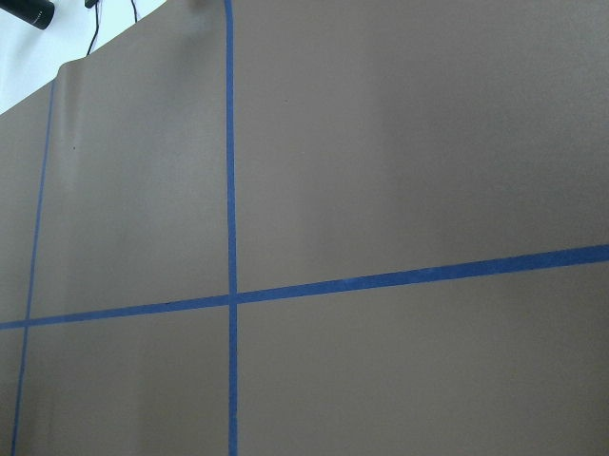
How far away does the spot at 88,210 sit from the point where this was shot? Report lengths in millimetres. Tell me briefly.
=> Estimated at 595 millimeters.
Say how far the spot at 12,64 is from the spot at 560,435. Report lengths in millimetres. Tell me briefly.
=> It comes to 1378 millimeters.
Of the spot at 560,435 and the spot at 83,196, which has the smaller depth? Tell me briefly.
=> The spot at 560,435 is nearer the lens.
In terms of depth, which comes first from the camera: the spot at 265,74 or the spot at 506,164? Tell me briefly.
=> The spot at 506,164 is the nearer one.
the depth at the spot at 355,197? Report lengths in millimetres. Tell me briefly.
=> The spot at 355,197 sits about 367 millimeters away.
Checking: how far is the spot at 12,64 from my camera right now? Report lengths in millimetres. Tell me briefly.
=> 1136 millimeters.
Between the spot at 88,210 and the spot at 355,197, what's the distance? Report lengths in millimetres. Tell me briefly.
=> I'd say 406 millimeters.
